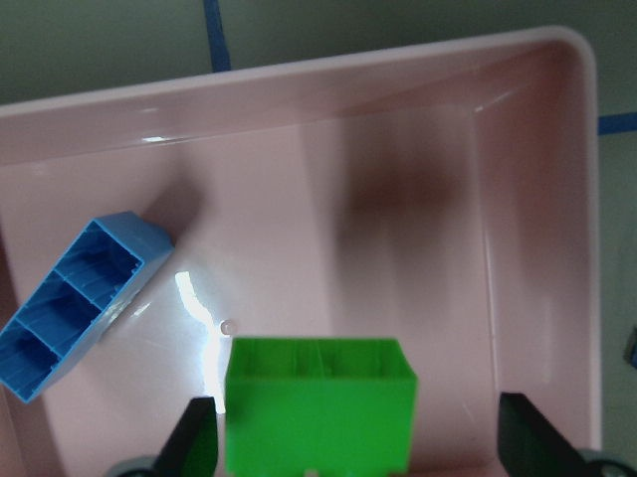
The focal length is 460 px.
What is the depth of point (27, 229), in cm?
26.7
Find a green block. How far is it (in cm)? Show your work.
Location: (319, 401)
Endpoints: (226, 406), (414, 406)
Size in the image = 414 - 226 = 188 px
Physical size ≈ 5.9 cm
Depth = focal length * physical size / size in the image = 460 * 5.9 / 188 = 14.4 cm
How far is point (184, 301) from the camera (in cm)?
27.3
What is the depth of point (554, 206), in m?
0.189
